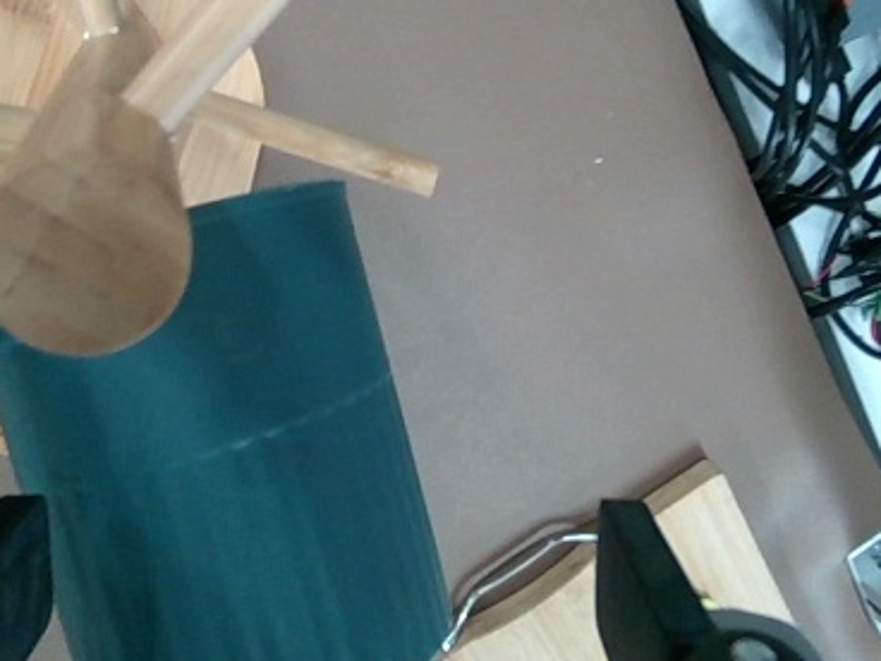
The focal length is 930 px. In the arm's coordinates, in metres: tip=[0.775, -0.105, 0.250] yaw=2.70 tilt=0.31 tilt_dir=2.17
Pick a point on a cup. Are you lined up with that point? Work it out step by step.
Cup: at (235, 456)
Going straight down, the gripper lands at: (322, 552)
Offset right in the picture ≈ -0.015 m
Offset up in the picture ≈ 0.025 m
Picture right, in the arm's axes = (cos(yaw), sin(yaw)) = (cos(2.70), sin(2.70)) = (-0.904, 0.427)
Picture up, in the arm's axes = (-sin(yaw), cos(yaw)) = (-0.427, -0.904)
Move = offset right × picture right + offset up × picture up = -0.015 × (-0.904, 0.427) + 0.025 × (-0.427, -0.904) = (0.003, -0.029) m
Target = tip + move = (0.775, -0.105) + (0.003, -0.029) = (0.778, -0.134) m
Distance to move = √(0.003² + (-0.029)²) = 0.029 m
Lined up (within 0.02 m)? 0.029 ≥ 0.02, so no
